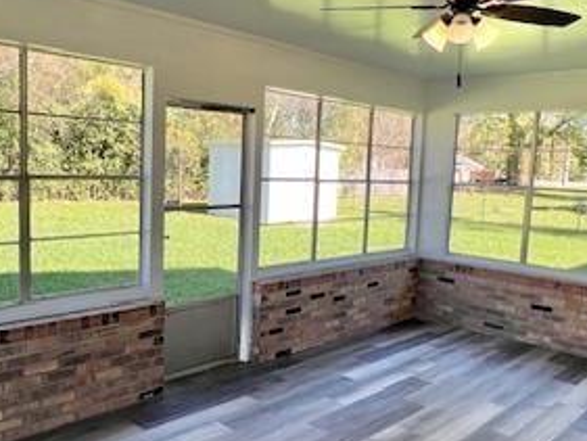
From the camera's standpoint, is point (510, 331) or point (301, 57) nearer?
point (301, 57)

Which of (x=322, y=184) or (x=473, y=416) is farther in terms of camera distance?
(x=322, y=184)

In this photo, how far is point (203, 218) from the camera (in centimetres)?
443

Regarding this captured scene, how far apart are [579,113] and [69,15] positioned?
15.6 feet

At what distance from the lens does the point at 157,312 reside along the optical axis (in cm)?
395

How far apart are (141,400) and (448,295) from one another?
373 cm

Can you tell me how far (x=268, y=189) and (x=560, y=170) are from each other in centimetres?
306

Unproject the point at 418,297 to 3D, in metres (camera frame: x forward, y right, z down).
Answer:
(6.51, 1.41, 0.89)

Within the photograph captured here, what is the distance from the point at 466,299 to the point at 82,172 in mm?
4324

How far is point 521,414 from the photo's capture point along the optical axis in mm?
4037

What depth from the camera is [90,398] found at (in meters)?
3.58

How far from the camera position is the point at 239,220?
4.64m

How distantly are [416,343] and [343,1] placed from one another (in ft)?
11.4

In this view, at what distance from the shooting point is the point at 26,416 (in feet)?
10.7

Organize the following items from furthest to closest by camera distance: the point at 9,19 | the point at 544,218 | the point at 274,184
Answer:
1. the point at 544,218
2. the point at 274,184
3. the point at 9,19

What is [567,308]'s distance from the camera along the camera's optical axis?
556 cm

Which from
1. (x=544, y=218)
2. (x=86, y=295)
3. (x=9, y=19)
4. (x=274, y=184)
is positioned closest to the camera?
(x=9, y=19)

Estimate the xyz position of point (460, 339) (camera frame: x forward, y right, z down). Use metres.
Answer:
(5.79, 1.67, 1.21)

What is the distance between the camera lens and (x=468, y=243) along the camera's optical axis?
6.34 metres

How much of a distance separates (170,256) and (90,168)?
0.92 metres

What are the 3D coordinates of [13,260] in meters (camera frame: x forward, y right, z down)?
(3.29, -1.74, 0.25)

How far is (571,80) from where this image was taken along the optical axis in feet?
18.2

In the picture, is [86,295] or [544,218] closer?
[86,295]
